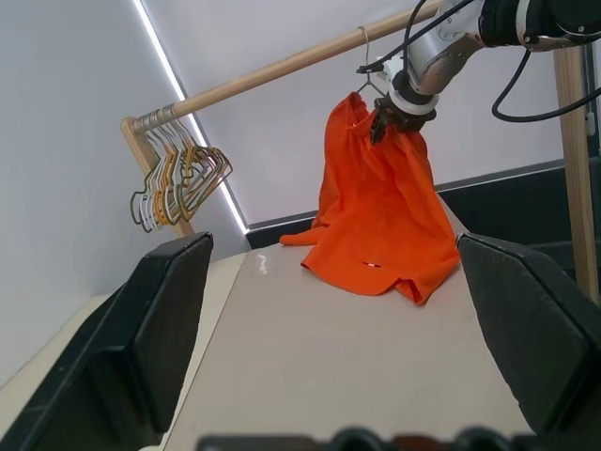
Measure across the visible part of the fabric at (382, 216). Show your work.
Actual span ≈ 24.5 cm
Endpoints: (352, 292), (416, 133)
Apparent span = √((416 − 352)² + (292 − 133)²) = 171 px
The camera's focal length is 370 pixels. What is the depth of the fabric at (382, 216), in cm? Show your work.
Depth = focal length × actual span / apparent span = 370 × 24.5 / 171 = 53.0 cm
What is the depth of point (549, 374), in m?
0.068
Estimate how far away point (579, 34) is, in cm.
29.7
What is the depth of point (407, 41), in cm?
42.5
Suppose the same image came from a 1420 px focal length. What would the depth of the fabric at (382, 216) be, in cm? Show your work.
Depth = focal length × actual span / apparent span = 1420 × 24.5 / 171 = 203.5 cm
